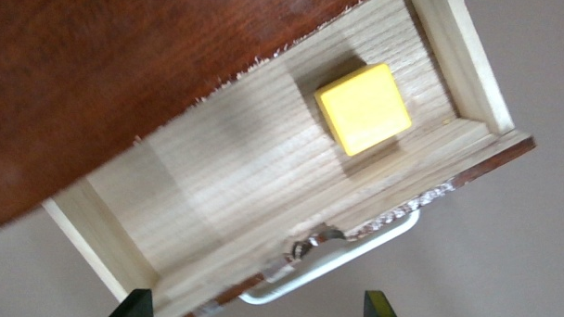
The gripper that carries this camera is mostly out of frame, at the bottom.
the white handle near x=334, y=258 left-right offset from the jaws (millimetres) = right by 53
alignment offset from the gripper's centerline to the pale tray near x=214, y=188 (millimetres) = left by 47, up by 37
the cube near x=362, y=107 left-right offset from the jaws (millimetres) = right by 65
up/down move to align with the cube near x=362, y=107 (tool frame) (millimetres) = up by 99
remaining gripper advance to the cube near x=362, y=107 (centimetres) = 9
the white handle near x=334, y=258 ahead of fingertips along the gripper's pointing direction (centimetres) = 12
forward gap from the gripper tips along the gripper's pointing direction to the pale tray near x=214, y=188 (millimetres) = 146
